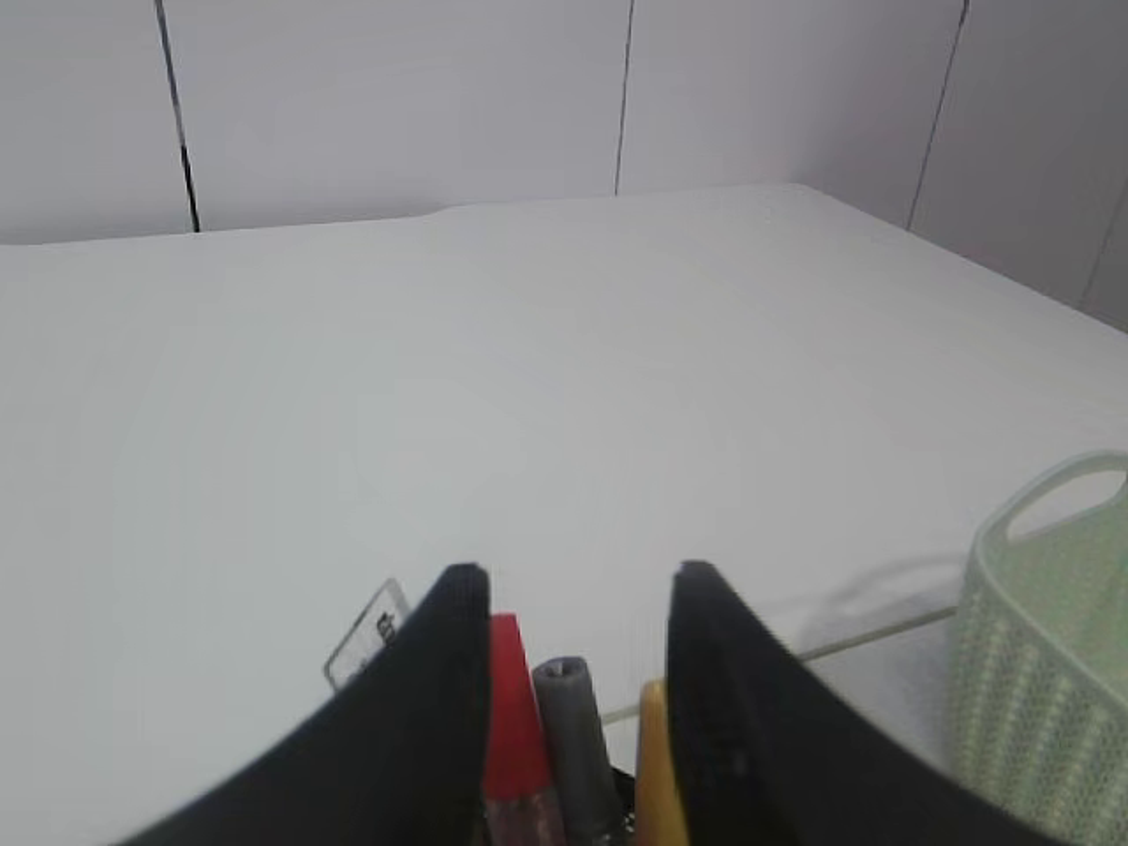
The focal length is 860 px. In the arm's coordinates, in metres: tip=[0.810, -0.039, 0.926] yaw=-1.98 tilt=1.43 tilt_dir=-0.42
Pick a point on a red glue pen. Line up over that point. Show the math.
Red glue pen: at (522, 811)
Going straight down, the gripper lands: below the picture
Error right in the picture ≈ -0.005 m
Error up in the picture ≈ 0.020 m
Picture right, in the arm's axes = (cos(yaw), sin(yaw)) = (cos(-1.98), sin(-1.98)) = (-0.398, -0.917)
Picture up, in the arm's axes = (-sin(yaw), cos(yaw)) = (0.917, -0.398)
Move = error right × picture right + error up × picture up = -0.005 × (-0.398, -0.917) + 0.020 × (0.917, -0.398) = (0.020, -0.003) m
Target = tip + move = (0.810, -0.039) + (0.020, -0.003) = (0.830, -0.042) m
Distance to move = √(0.020² + (-0.003)²) = 0.02022 m
Lined up to begin with (within 0.02 m)? 0.02022 ≥ 0.02, so no
